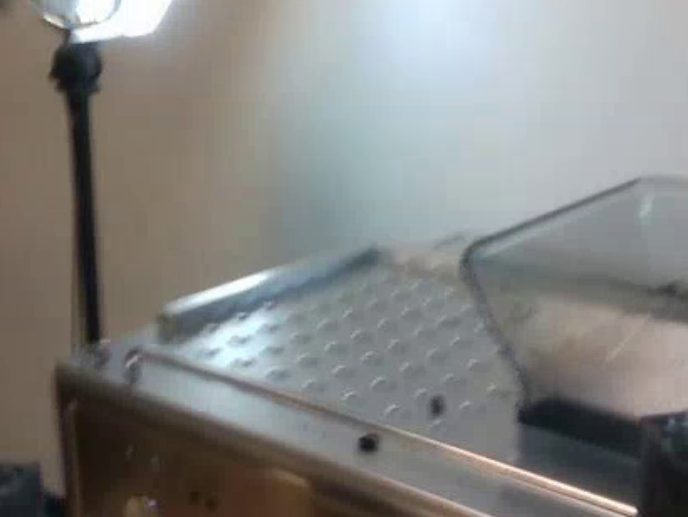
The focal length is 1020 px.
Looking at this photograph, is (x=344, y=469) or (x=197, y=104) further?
(x=197, y=104)

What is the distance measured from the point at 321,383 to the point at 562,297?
3.80 inches

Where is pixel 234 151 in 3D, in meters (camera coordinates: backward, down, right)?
(-1.535, -0.160, -0.165)

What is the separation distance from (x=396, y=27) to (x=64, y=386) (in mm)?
1019

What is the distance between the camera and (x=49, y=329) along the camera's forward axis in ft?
6.579

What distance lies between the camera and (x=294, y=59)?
1.438 metres

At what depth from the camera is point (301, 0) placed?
141.7 centimetres

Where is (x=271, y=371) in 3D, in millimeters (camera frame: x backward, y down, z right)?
(-374, 42, -27)

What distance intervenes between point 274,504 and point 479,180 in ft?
3.277

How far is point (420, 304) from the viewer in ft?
1.501

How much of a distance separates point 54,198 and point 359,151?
754 mm

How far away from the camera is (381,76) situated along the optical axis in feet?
4.432

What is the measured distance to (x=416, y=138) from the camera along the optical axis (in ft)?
4.372

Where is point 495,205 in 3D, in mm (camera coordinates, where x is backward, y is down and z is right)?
(-1278, -66, 189)

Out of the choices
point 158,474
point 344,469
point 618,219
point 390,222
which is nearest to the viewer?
point 344,469

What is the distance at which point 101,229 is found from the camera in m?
1.764

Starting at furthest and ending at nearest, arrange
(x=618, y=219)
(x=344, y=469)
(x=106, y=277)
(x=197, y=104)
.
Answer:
1. (x=106, y=277)
2. (x=197, y=104)
3. (x=618, y=219)
4. (x=344, y=469)

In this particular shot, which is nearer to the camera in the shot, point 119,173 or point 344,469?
point 344,469

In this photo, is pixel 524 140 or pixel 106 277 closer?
pixel 524 140

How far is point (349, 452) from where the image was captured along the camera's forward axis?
1.017ft

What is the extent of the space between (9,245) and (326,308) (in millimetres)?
1702

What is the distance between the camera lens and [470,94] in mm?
1274

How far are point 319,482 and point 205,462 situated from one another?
1.91 inches
